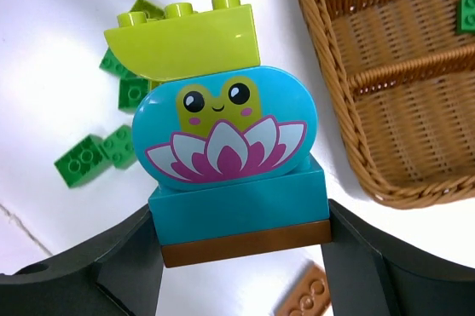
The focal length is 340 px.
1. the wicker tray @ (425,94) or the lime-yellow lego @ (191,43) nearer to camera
lime-yellow lego
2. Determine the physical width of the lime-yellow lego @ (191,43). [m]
0.023
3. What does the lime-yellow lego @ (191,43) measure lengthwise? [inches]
1.8
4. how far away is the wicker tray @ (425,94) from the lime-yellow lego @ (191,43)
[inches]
10.4
